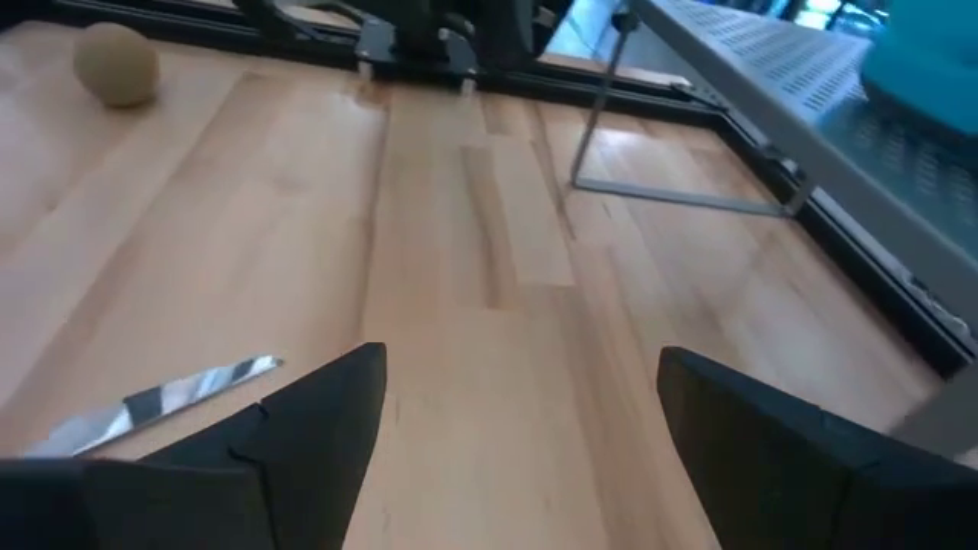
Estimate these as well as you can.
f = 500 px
### Sweeping sideways from the photo's centre, which direction gets you to the knife at (113,420) before you hit the edge, right or left?
a) right b) left
b

### Would it be wrong to say the brownish-green oval fruit at (116,61) is in the left half of the picture?
a) yes b) no
b

### Seen from the wrist camera, if a straight sideways move brings the gripper against the brownish-green oval fruit at (116,61), which side of the brownish-green oval fruit at (116,61), left or right, gets touched?
a) right b) left
a

